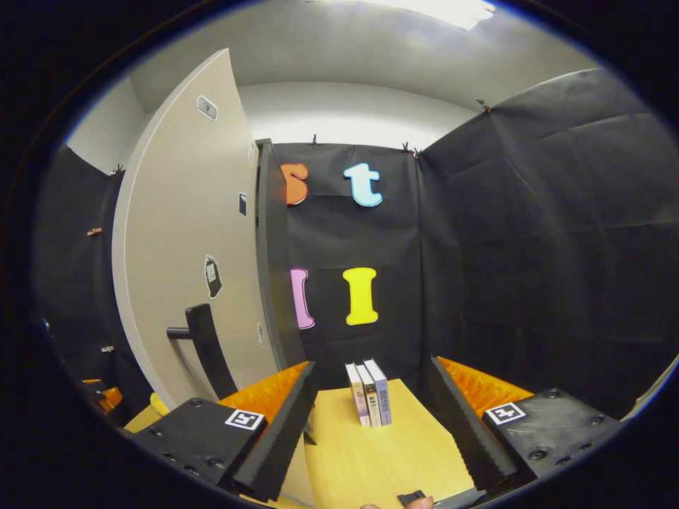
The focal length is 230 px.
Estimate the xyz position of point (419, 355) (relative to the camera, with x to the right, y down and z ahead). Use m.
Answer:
(0.371, 0.555, 0.932)

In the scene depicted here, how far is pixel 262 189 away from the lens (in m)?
0.40

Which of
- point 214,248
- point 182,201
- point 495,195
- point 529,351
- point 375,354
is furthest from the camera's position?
point 375,354

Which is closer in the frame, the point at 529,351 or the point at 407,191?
the point at 529,351

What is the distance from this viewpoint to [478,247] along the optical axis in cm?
65.2

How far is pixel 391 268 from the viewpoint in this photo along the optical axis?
95.7cm

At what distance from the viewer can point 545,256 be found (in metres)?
0.40

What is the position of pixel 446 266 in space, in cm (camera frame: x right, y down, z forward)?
(42.3, 5.2, 82.1)

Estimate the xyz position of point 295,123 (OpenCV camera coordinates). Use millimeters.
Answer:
(-279, -843, 1072)

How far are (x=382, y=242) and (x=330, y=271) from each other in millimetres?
268

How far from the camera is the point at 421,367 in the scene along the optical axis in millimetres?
921

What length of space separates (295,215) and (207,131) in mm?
747

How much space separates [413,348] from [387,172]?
97.4 cm

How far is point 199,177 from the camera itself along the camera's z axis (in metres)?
0.18

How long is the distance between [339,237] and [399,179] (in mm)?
455

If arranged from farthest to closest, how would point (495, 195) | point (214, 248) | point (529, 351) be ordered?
point (495, 195), point (529, 351), point (214, 248)

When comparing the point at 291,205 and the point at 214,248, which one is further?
the point at 291,205

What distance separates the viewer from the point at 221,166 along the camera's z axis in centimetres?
22.7

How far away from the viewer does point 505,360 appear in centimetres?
48.3

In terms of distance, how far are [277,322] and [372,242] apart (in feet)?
2.16

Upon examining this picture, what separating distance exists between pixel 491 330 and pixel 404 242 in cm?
57.1

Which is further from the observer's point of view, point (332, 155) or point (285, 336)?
point (332, 155)

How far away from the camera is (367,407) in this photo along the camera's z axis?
474 millimetres
